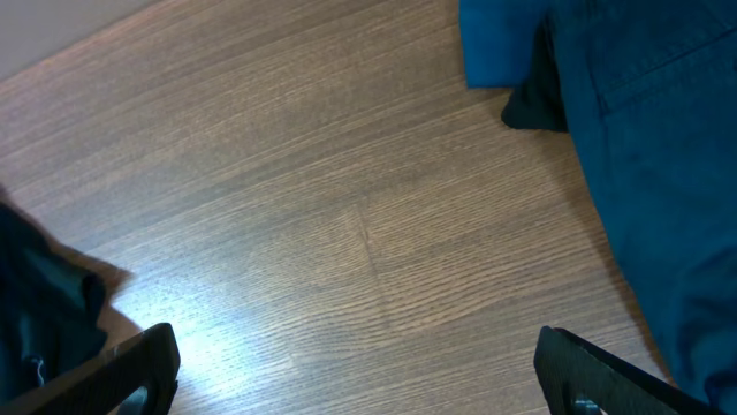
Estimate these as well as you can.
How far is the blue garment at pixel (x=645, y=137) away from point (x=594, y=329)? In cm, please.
Around 12.1 cm, point to point.
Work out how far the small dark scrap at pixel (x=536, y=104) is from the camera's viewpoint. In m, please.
The depth is 0.246 m.
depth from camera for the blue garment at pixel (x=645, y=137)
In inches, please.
Somewhere near 8.8 in.
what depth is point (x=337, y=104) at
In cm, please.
Around 30.7 cm.
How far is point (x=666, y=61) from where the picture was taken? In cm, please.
I'd estimate 22.0 cm.
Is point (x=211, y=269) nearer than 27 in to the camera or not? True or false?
true
